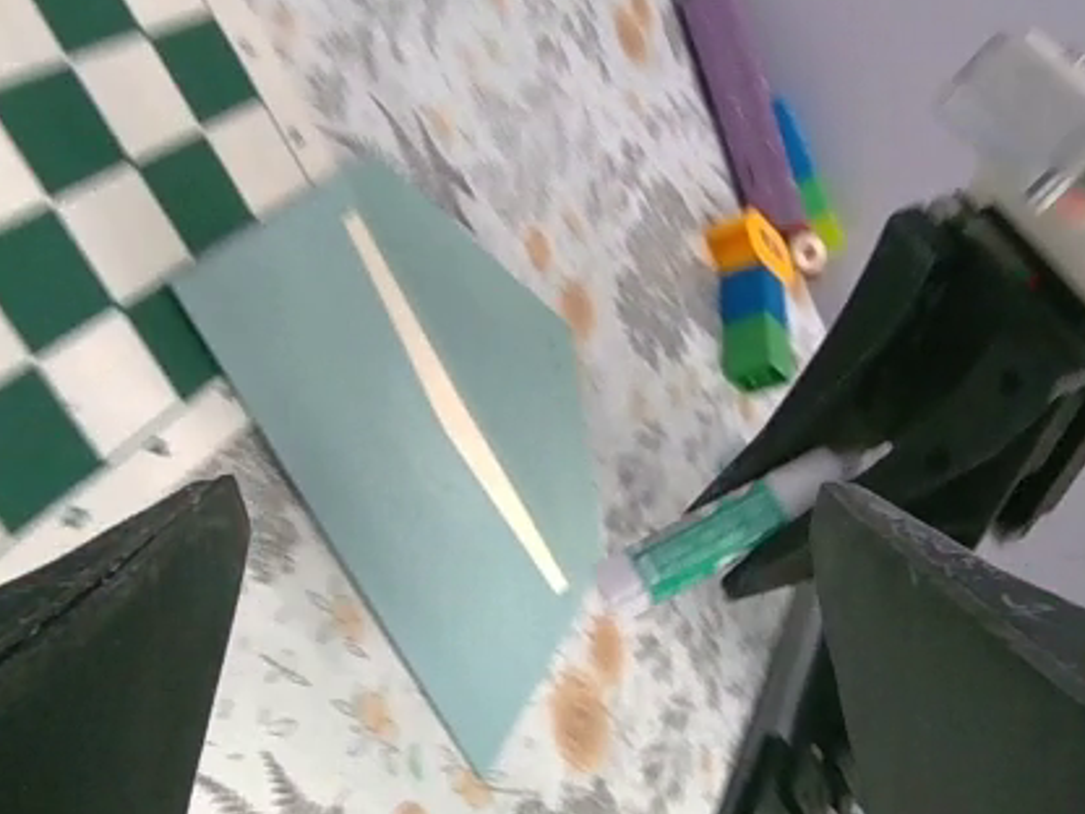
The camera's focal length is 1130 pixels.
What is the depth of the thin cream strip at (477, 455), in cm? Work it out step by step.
Actual size ~ 18.5 cm
Edge pixels: (344, 221), (555, 591)
Apparent size = sqrt((555 - 344)**2 + (591 - 221)**2) = 426 px
Depth = focal length * actual size / apparent size = 1130 * 18.5 / 426 = 49.1 cm
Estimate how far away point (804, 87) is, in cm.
84.9
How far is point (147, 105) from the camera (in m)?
0.380
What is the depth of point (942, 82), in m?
0.809
